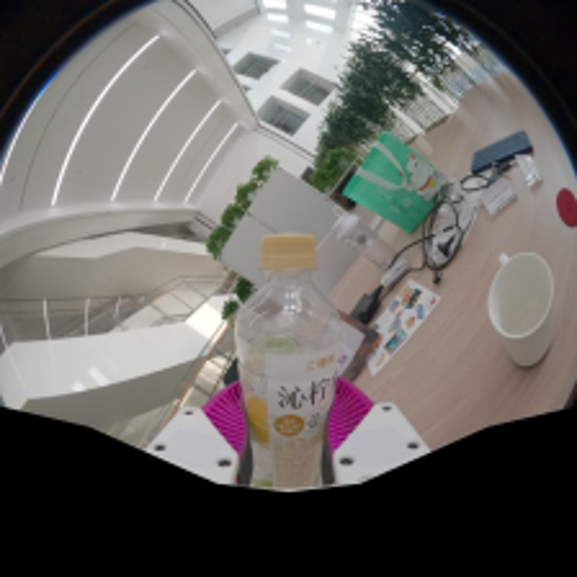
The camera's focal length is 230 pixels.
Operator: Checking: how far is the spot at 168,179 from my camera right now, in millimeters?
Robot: That's 6336 millimeters.
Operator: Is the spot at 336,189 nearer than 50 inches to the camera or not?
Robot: No.
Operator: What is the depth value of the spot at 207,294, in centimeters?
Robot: Maybe 627.4 centimeters.
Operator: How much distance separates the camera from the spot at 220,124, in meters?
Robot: 6.534 meters, roughly.
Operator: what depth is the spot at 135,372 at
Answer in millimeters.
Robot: The camera is 2693 millimeters from the spot at 135,372.
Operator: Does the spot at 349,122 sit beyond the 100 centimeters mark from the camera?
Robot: Yes.
